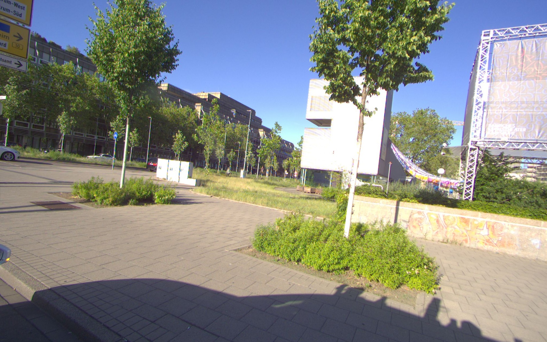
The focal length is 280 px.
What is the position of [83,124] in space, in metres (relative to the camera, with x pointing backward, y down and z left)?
(-52.83, -9.68, 35.90)

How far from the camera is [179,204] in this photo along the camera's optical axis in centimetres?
894

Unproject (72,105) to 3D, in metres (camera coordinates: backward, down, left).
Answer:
(-47.57, -11.98, 34.17)

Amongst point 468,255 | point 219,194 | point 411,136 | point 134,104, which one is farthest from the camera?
point 411,136

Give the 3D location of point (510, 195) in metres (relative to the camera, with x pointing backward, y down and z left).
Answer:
(-12.26, 0.68, -10.27)

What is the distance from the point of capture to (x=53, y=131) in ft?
191

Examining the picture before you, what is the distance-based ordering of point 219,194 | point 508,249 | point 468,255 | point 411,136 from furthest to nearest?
point 411,136 → point 219,194 → point 508,249 → point 468,255

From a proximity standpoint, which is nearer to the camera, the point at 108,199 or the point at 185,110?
the point at 108,199

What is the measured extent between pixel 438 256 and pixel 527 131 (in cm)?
1005

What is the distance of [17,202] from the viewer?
6858mm

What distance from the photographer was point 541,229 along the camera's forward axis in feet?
22.1

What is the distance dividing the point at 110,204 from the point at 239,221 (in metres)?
3.49

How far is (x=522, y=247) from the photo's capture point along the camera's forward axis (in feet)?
22.7

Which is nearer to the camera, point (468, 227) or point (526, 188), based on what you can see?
point (468, 227)

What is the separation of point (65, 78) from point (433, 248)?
2473 inches

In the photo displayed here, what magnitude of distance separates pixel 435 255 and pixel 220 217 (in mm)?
5169

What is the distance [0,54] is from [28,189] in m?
4.37

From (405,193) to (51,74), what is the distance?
204 feet

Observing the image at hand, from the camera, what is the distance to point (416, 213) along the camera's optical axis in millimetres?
8062

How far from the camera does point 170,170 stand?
64.3 feet

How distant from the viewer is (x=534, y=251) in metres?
6.79

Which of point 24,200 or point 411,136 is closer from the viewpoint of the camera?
point 24,200

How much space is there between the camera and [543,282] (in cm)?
502
